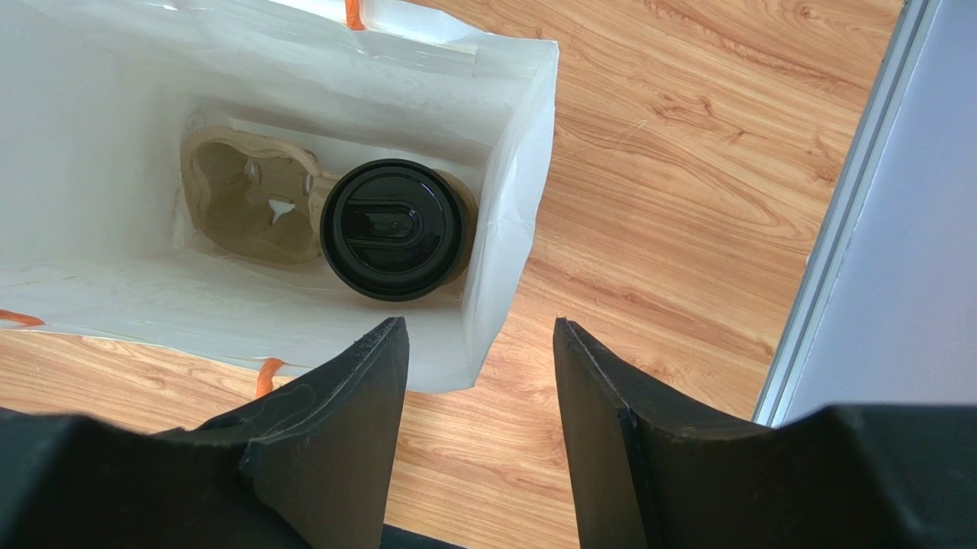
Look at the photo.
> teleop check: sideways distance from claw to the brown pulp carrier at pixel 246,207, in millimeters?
Left by 190 mm
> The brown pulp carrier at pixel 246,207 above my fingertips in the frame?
Yes
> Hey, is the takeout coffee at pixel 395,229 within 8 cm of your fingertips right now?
No
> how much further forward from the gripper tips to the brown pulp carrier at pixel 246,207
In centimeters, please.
20.9 cm
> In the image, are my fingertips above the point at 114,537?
Yes
